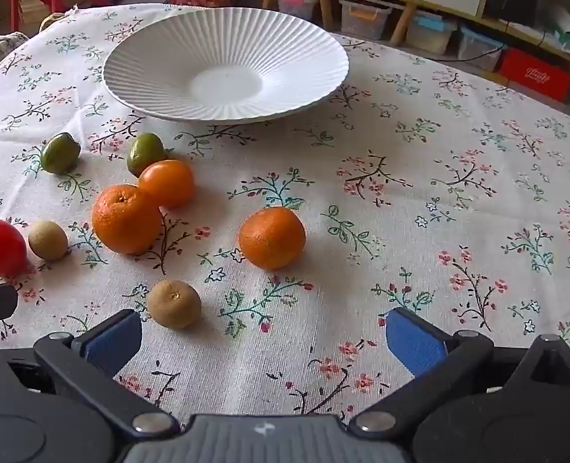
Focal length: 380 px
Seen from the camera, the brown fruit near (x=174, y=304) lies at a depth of 17cm.
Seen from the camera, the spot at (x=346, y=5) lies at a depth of 103cm.
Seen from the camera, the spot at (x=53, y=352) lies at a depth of 7cm.
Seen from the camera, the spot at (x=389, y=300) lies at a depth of 21cm.
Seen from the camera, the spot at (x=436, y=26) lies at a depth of 100cm.
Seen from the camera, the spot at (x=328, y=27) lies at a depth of 111cm.
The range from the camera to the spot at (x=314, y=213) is 24cm.
